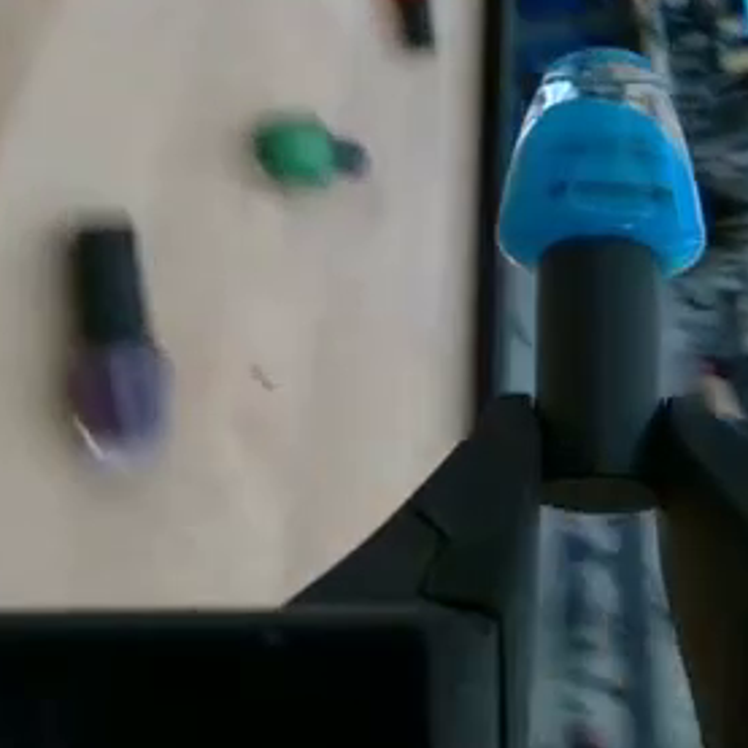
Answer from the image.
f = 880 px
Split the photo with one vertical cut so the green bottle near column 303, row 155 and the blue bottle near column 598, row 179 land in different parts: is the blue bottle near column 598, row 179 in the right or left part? right
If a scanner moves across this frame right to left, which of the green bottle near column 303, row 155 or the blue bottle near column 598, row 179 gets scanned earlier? the blue bottle
